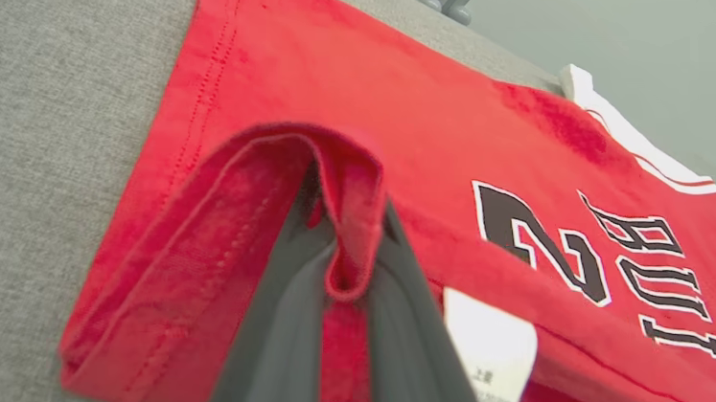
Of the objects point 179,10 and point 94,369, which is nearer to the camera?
point 94,369

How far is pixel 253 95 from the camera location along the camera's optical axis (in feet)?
0.574

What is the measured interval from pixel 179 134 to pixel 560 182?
204 mm

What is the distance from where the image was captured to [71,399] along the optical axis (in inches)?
4.33

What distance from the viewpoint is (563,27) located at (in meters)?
0.682

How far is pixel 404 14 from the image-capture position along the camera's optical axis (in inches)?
11.89

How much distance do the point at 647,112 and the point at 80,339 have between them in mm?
935

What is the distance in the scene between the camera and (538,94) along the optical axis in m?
0.294

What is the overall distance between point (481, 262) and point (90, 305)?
10.4 centimetres

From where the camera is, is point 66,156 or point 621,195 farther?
point 621,195

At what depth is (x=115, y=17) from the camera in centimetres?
16.5

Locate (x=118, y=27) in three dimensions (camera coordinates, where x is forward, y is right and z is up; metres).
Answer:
(0.163, -0.090, 0.066)

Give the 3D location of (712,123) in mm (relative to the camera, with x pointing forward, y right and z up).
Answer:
(852, 633, 139)

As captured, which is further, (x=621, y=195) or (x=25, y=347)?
(x=621, y=195)

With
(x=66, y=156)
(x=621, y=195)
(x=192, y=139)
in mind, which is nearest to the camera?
(x=66, y=156)

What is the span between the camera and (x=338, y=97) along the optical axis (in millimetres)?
204

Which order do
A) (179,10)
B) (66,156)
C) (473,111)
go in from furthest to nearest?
(473,111) > (179,10) > (66,156)

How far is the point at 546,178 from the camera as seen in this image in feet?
0.848

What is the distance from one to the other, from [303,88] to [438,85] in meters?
0.092

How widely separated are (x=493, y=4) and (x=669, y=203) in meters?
0.437

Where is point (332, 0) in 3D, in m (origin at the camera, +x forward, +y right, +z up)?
(0.235, -0.013, 0.106)

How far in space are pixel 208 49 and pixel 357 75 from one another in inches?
2.98

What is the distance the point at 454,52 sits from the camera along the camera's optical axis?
304 mm
